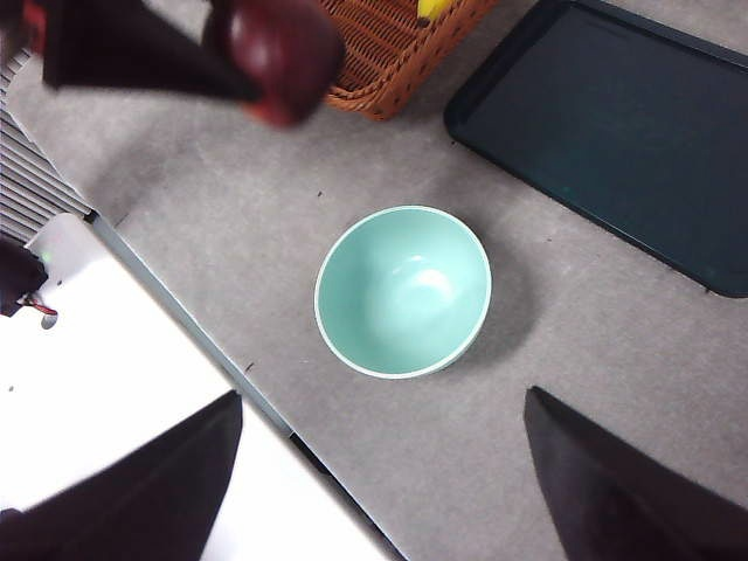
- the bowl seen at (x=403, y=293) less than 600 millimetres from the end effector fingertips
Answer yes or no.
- Yes
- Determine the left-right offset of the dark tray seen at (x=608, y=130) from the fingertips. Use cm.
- 16.8 centimetres right, more or less.
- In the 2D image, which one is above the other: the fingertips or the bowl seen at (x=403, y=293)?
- The bowl seen at (x=403, y=293) appears above the fingertips in the 2D image.
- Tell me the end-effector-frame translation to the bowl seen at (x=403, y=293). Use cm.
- Move the gripper 1.5 centimetres right, 8.2 centimetres down and 26.2 centimetres forward.
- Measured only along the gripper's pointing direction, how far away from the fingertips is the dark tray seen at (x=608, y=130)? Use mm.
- Roughly 305 millimetres.
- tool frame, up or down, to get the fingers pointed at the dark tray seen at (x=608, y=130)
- It's up.
